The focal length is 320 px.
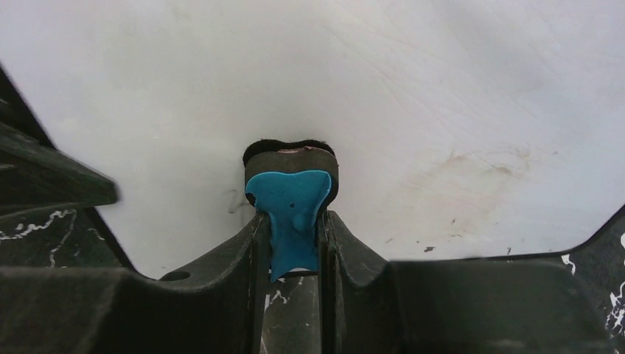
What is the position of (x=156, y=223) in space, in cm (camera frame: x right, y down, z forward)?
(-7.6, 2.1, 15.5)

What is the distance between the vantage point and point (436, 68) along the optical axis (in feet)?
0.436

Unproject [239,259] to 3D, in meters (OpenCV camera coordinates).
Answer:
(-0.020, 0.021, 0.086)

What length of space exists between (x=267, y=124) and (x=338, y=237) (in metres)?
0.057

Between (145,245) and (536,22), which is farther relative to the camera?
(145,245)

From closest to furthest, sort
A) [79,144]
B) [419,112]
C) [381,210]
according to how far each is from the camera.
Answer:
[79,144]
[419,112]
[381,210]

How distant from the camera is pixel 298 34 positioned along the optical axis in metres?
0.116

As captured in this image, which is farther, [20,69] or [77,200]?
[77,200]

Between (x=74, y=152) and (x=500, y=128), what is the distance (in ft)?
0.624

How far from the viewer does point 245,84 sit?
0.397 feet

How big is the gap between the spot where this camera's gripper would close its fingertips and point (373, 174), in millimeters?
45

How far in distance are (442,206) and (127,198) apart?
16.3 centimetres

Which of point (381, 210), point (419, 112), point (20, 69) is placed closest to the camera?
point (20, 69)

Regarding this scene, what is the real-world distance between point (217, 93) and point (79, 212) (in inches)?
6.92

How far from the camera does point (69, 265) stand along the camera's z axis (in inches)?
8.56

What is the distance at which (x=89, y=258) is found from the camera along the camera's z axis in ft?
0.719

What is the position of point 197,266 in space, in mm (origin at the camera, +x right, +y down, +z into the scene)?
(-30, 22, 82)

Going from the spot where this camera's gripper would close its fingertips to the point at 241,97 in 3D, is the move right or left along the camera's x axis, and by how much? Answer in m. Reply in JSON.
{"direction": "left", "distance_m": 0.019}

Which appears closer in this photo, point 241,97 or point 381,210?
point 241,97

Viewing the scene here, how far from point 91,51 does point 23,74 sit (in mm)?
24

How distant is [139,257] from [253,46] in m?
0.125

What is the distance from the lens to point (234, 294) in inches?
2.65

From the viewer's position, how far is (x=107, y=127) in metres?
0.120

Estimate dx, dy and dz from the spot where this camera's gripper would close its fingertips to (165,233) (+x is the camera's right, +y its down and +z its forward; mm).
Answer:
(-66, 10, 11)

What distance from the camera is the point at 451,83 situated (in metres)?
0.138

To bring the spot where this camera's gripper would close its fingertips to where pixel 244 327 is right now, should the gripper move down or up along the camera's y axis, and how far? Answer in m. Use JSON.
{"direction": "down", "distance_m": 0.019}

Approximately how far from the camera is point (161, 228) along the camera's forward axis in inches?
6.21
